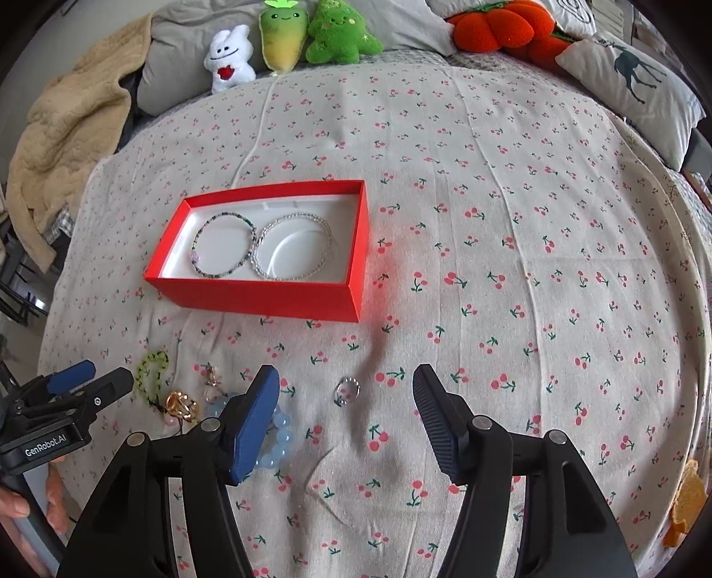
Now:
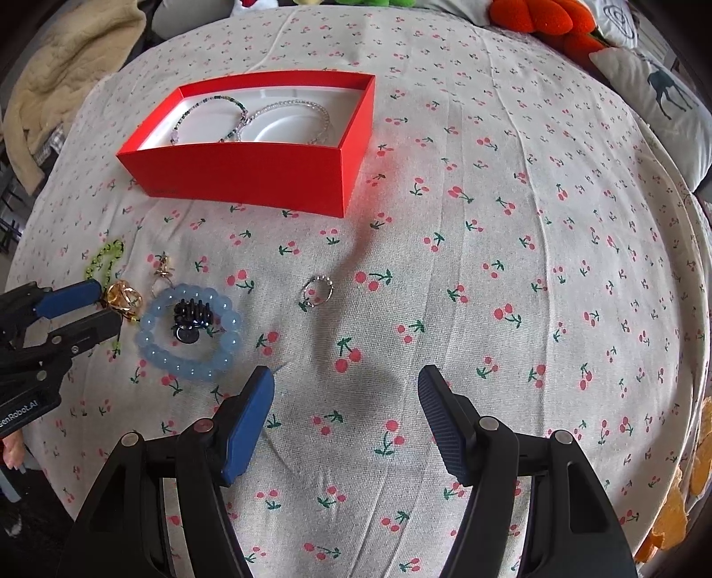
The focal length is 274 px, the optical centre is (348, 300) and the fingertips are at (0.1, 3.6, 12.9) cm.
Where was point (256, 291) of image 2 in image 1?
[298, 394]
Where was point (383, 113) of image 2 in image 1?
[377, 203]
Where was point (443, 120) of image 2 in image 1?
[432, 198]
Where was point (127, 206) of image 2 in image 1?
[161, 316]
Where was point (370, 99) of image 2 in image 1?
[364, 207]
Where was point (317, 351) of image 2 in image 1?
[355, 437]
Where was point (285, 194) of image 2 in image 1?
[307, 311]
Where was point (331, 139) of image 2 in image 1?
[337, 255]
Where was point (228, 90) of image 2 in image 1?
[232, 202]
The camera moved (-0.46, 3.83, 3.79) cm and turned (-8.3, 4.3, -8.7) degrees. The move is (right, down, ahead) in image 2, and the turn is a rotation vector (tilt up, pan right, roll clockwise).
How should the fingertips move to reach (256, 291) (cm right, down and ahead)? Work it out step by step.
In image 1: (298, 394)
Lens distortion: too large to triangulate
Depth by eye ≈ 14.9 cm
Right of the camera ≈ -5.2 cm
Down from the camera ≈ -0.6 cm
Offset = (right, down, depth) - fingertips = (-5.2, -0.6, 14.9) - (0.1, 3.6, 12.9) = (-5.3, -4.2, 2.0) cm
Would the fingertips close on that exact spot? no
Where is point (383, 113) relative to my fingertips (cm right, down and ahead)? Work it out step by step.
In image 1: (377, 203)
Lens distortion: too large to triangulate
Depth by eye ≈ 19.4 cm
Right of the camera ≈ 3.0 cm
Down from the camera ≈ -16.1 cm
Offset = (right, down, depth) - fingertips = (3.0, -16.1, 19.4) - (0.1, 3.6, 12.9) = (2.9, -19.7, 6.5) cm
Would the fingertips close on that exact spot? no
